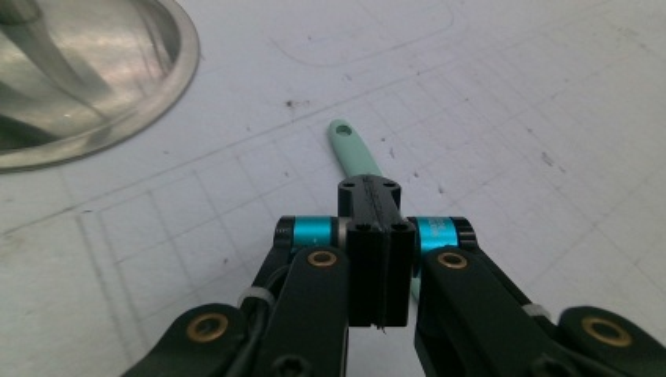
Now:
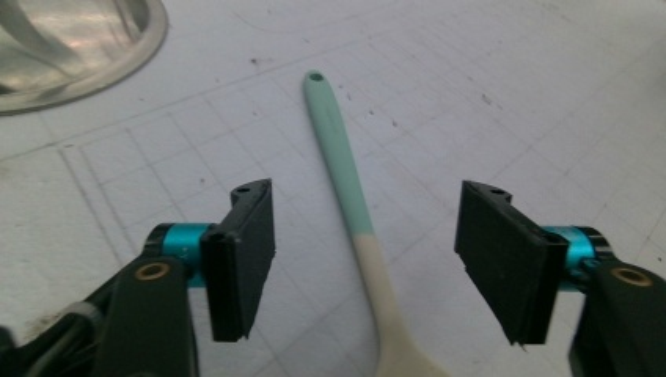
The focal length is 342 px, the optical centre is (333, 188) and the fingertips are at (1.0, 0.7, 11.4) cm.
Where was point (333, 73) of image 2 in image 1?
[376, 121]
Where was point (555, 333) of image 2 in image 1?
out of view
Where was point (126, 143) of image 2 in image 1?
[147, 209]
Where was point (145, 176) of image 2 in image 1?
[165, 253]
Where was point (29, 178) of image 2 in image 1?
[43, 252]
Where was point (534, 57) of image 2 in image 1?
[606, 101]
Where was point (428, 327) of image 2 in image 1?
out of view
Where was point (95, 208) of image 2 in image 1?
[109, 293]
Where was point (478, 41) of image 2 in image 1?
[541, 80]
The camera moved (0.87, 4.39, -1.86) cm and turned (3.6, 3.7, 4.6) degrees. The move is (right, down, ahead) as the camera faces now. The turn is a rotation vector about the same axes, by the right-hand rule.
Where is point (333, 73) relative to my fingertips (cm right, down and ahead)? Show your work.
Same point in image 1: (376, 121)
Lens distortion: small
With the camera's turn undone = (376, 121) rotated by (-3.6, -3.7, -4.6) degrees = (349, 141)
Shift in y = 141 - 73 = 68 px
Pixels from centre = 141 - 188 = -47 px
Depth = (focal length · move down - pixels from centre · move ahead) / shift = (342 · 4.39 - (-47) · (-1.86)) / 68 = (1501.38 - 87.42) / 68 = 1413.96 / 68 = 20.8 cm
Right of the camera = (x - centre x) · depth / focal length = (333 - 333) · 20.8 / 342 = 0.0 cm
Down from the camera = (y - centre y) · depth / focal length = (73 - 188) · 20.8 / 342 = -7.0 cm
Offset = (right, down, depth) - fingertips = (0.0, -7.0, 20.8) - (1.0, 0.7, 11.4) = (-1.0, -7.7, 9.4) cm
Would closing now pinch that exact spot? no
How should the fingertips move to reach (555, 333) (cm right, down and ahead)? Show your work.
Same point in image 1: out of view, so can't triangulate
Depth ≈ 13.5 cm
Right of the camera ≈ 8.9 cm
Down from the camera ≈ 5.8 cm
Offset = (right, down, depth) - fingertips = (8.9, 5.8, 13.5) - (1.0, 0.7, 11.4) = (7.9, 5.1, 2.1) cm
Would closing now pinch that exact spot? no
